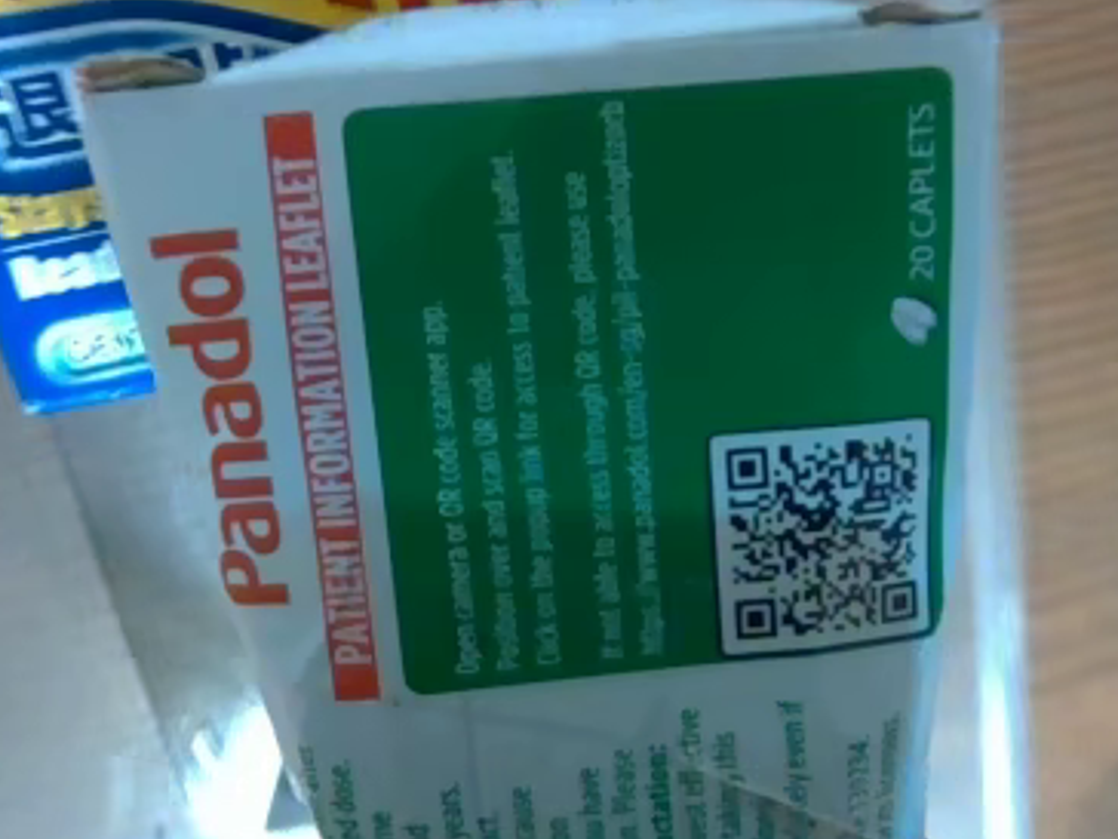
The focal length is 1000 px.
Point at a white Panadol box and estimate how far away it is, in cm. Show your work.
Position in the image: (560, 265)
Opposite edges: (214, 538), (957, 531)
Span in pixels = sqrt((957 - 214)**2 + (538 - 531)**2) = 743 px
True span ~ 4.5 cm
Distance = focal length * true span / span in pixels = 1000 * 4.5 / 743 = 6.1 cm
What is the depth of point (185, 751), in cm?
19.5
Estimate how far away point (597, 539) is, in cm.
6.1
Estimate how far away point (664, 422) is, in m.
0.06
